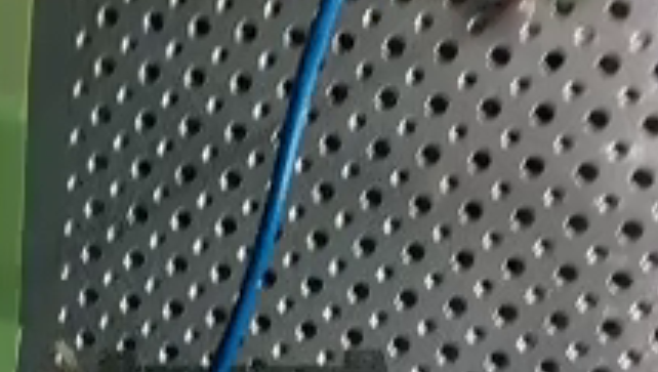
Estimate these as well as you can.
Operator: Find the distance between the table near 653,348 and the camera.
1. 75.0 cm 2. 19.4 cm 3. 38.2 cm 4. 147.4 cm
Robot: 3
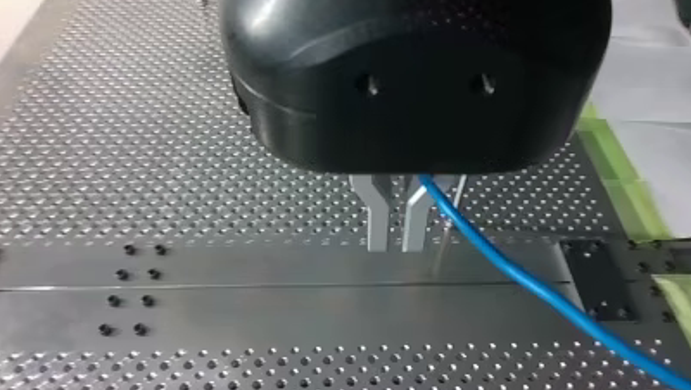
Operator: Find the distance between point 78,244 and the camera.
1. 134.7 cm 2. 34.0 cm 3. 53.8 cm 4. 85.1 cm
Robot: 3
